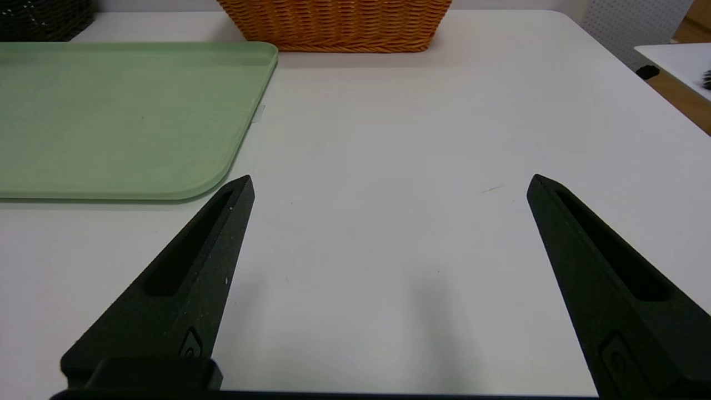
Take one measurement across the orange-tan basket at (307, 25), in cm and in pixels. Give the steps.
Actual size: about 23.0 cm
Opposite edges: (237, 26), (437, 26)
Apparent size = 437 - 237 = 200 px
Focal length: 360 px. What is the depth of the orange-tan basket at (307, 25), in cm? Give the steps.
Depth = focal length * actual size / apparent size = 360 * 23.0 / 200 = 41.4 cm
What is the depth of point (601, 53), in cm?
43.9
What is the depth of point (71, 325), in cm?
18.4
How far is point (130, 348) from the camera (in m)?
0.07
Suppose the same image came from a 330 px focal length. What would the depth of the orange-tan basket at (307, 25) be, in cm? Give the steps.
Depth = focal length * actual size / apparent size = 330 * 23.0 / 200 = 38.0 cm
